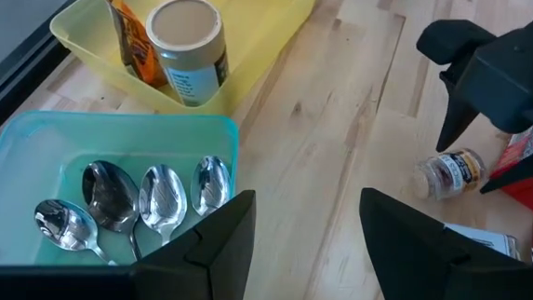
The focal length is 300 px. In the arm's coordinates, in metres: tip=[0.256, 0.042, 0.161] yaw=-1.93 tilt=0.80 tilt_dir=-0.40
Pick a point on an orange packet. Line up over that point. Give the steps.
Orange packet: pixel (137, 51)
Going straight down, the gripper lands at: (285, 255)
Error right in the image ≈ -0.140 m
Error up in the image ≈ 0.172 m
Image right, in the arm's axes = (cos(yaw), sin(yaw)) = (cos(-1.93), sin(-1.93)) = (-0.352, -0.936)
Image up, in the arm's axes = (-sin(yaw), cos(yaw)) = (0.936, -0.352)
Move = error right × image right + error up × image up = -0.140 × (-0.352, -0.936) + 0.172 × (0.936, -0.352) = (0.210, 0.070) m
New position = tip + move = (0.256, 0.042) + (0.210, 0.070) = (0.466, 0.112) m
Length of the move = √(0.210² + 0.070²) = 0.221 m
Lined up already (within 0.02 m)? 0.221 ≥ 0.02, so no
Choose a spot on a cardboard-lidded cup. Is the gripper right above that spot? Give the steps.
Cardboard-lidded cup: pixel (184, 24)
Going straight down, the gripper lands at: (285, 255)
Error right in the image ≈ -0.082 m
Error up in the image ≈ 0.157 m
Image right, in the arm's axes = (cos(yaw), sin(yaw)) = (cos(-1.93), sin(-1.93)) = (-0.352, -0.936)
Image up, in the arm's axes = (-sin(yaw), cos(yaw)) = (0.936, -0.352)
Move = error right × image right + error up × image up = -0.082 × (-0.352, -0.936) + 0.157 × (0.936, -0.352) = (0.176, 0.021) m
New position = tip + move = (0.256, 0.042) + (0.176, 0.021) = (0.432, 0.063) m
Length of the move = √(0.176² + 0.021²) = 0.177 m
Lined up (within 0.02 m)? 0.177 ≥ 0.02, so no
